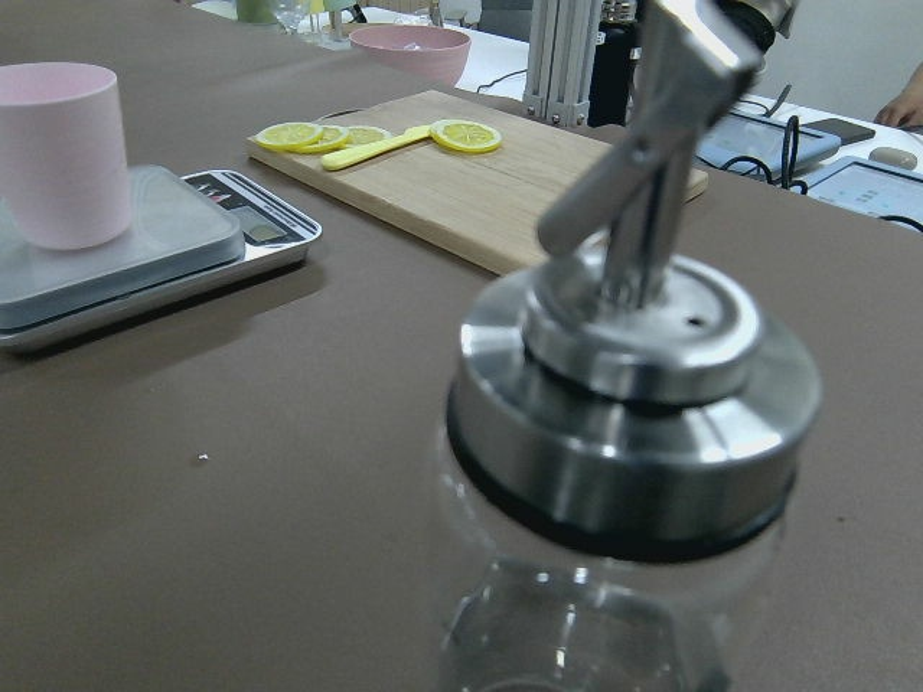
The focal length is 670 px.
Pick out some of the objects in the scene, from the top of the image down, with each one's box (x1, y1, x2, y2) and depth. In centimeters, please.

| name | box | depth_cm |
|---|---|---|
| glass jar with metal lid | [433, 0, 821, 692] | 8.1 |
| pink bowl | [349, 25, 470, 85] | 100.5 |
| pink cup | [0, 62, 131, 249] | 33.8 |
| wooden cutting board | [247, 91, 610, 274] | 48.6 |
| gray tablet device | [697, 111, 841, 177] | 91.5 |
| lemon slice | [431, 120, 502, 153] | 58.8 |
| lemon slice | [255, 123, 323, 151] | 57.5 |
| lemon slice | [290, 125, 349, 154] | 57.4 |
| lemon slice | [345, 125, 392, 147] | 59.1 |
| yellow knife | [320, 125, 430, 170] | 53.9 |
| gray tablet device | [805, 157, 923, 223] | 78.7 |
| silver kitchen scale | [0, 166, 322, 352] | 39.1 |
| gray plastic container lid | [0, 166, 245, 330] | 39.3 |

